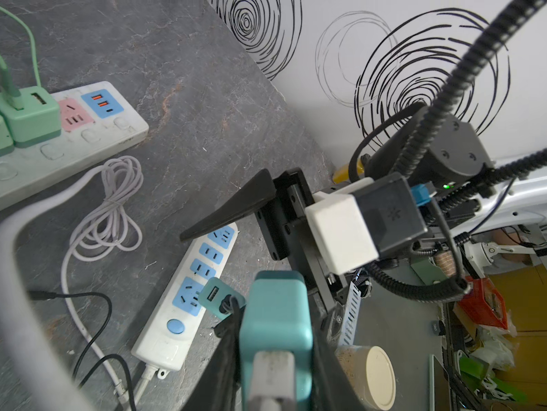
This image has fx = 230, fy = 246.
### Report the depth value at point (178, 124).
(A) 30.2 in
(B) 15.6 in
B

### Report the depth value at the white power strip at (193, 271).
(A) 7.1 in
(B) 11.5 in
B

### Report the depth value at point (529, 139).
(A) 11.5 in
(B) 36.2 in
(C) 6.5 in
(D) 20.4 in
D

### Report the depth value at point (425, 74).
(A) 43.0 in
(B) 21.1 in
B

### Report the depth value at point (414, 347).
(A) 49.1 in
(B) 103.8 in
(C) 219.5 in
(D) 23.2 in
D

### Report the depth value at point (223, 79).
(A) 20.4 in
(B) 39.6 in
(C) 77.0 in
A

